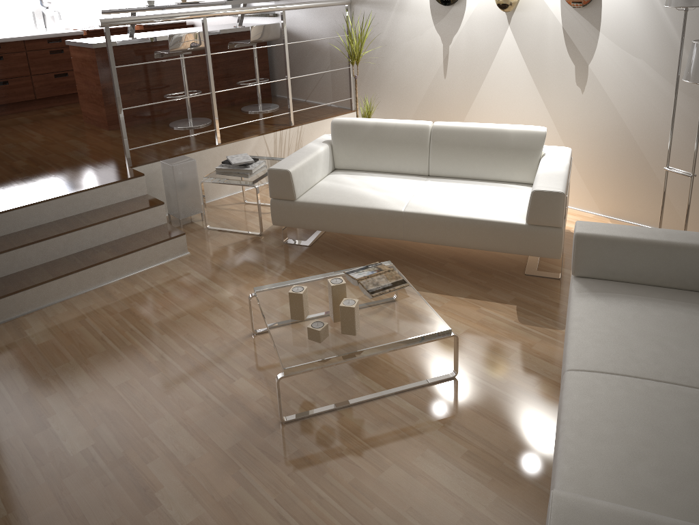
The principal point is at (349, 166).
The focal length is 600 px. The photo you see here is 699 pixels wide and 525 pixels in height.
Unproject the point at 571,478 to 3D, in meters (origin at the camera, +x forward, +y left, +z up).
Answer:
(1.60, -0.59, -0.83)

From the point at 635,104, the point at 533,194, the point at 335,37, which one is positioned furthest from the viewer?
the point at 335,37

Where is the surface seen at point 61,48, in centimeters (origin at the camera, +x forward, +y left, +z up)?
(665, 321, 131)

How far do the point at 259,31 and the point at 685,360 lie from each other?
4587 millimetres

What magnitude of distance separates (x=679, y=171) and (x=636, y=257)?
3.23ft

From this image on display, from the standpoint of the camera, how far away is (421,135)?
3.99 meters

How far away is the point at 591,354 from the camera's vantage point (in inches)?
82.6

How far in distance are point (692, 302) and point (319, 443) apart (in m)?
1.57

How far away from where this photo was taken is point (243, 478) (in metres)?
2.14

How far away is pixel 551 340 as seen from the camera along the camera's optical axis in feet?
9.35

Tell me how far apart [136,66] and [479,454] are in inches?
181

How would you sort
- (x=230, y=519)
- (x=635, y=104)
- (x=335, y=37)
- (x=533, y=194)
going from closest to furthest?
1. (x=230, y=519)
2. (x=533, y=194)
3. (x=635, y=104)
4. (x=335, y=37)

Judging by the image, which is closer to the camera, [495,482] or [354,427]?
[495,482]

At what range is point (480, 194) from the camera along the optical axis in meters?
3.62

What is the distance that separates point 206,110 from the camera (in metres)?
6.14

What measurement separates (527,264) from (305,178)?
57.7 inches

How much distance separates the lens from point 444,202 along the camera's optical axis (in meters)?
3.53

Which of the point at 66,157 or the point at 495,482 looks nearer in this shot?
the point at 495,482

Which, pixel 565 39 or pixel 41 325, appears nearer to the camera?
pixel 41 325

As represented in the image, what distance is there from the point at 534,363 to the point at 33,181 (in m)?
3.43

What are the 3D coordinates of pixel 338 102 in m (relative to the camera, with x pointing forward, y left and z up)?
(5.99, 0.11, 0.65)

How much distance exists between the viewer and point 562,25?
4098 mm

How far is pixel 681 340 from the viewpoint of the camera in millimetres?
2133
